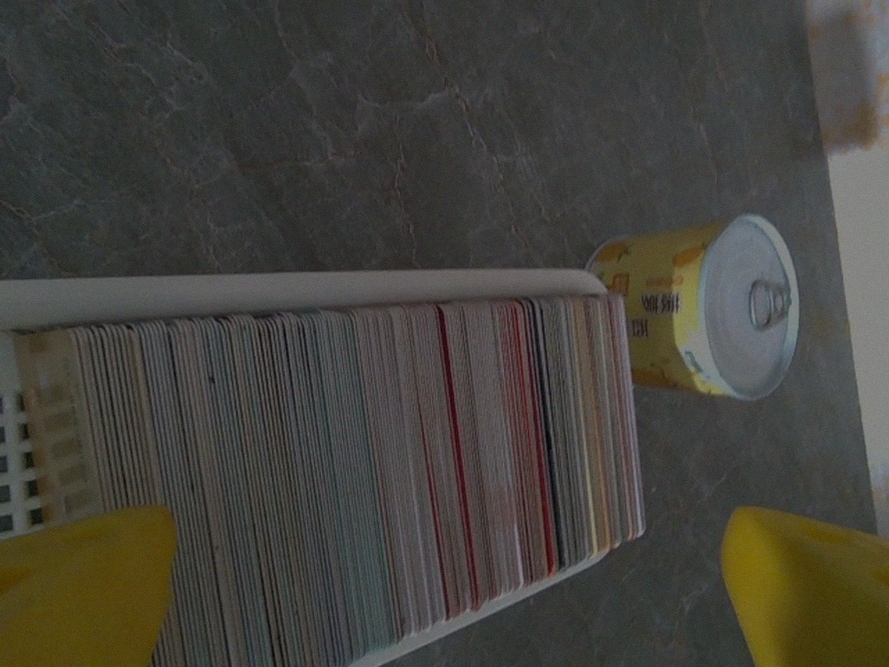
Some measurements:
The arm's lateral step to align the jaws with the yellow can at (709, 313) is 4 in right.
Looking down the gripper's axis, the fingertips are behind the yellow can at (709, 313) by 5 in.
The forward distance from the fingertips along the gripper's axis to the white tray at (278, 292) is 2 in.
